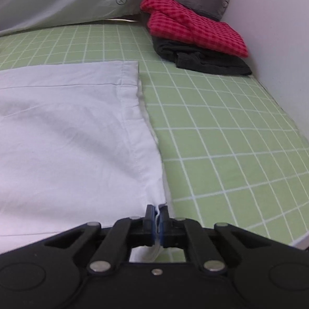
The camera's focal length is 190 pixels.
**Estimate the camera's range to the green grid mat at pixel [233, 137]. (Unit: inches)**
10.2 in

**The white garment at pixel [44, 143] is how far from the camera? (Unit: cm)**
17.6 cm

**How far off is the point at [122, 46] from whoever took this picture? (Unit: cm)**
38.1 cm

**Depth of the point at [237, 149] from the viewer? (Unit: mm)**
246 mm

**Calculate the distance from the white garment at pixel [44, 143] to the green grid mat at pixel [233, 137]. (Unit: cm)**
23.9 cm

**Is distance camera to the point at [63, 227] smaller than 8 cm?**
no

